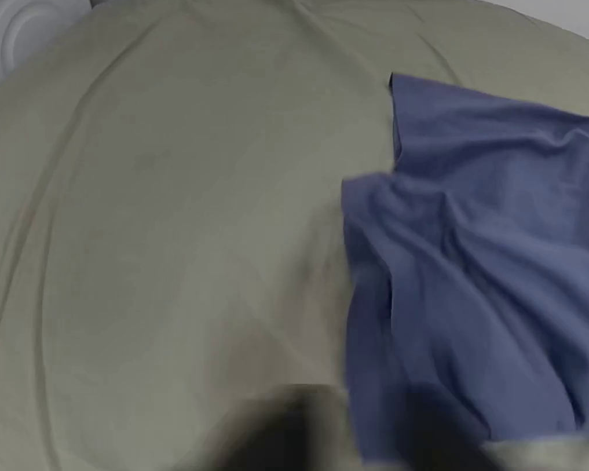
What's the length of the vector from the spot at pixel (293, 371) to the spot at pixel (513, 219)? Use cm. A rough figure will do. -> 17 cm.
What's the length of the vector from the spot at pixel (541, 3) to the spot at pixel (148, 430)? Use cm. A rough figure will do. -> 118 cm.
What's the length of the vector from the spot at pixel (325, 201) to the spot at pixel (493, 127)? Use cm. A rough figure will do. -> 17 cm.
